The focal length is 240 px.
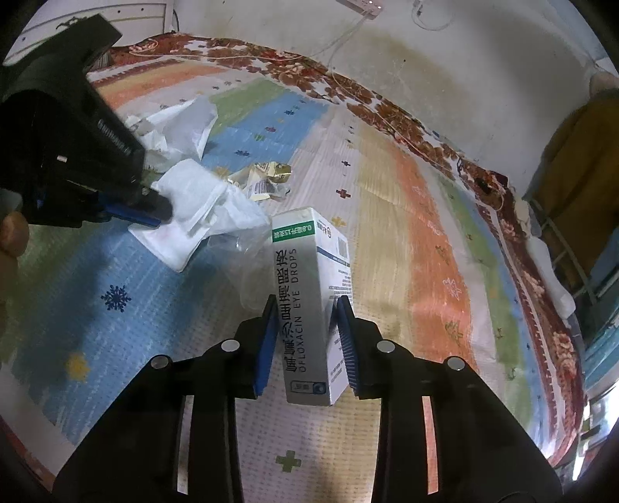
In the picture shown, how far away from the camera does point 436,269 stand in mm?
299

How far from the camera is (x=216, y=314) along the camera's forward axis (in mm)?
149

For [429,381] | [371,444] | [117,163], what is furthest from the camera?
[371,444]

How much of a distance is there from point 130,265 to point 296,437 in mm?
166

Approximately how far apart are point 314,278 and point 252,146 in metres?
0.27

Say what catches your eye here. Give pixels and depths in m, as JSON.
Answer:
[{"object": "colourful striped mat", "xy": [387, 217], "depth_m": 0.325}, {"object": "red floral blanket", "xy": [387, 112], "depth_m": 0.778}, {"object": "white wall", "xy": [464, 70], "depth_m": 0.630}]

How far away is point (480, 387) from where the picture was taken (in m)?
0.05

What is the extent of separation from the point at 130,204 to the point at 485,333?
0.43 meters

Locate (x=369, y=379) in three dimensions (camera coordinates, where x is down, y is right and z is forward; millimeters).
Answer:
(42, 19, 64)

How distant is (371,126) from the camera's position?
66.2 cm

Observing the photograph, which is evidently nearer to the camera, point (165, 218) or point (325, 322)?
point (325, 322)

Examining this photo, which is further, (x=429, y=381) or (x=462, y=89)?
(x=462, y=89)

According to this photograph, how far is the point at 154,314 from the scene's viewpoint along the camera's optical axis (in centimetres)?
12.9

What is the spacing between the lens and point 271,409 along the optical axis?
121 mm

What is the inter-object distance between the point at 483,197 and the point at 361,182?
726mm

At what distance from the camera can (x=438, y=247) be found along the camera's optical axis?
343mm

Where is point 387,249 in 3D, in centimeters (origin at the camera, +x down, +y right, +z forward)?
(0.6, 9.6, 27.6)

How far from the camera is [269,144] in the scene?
332mm
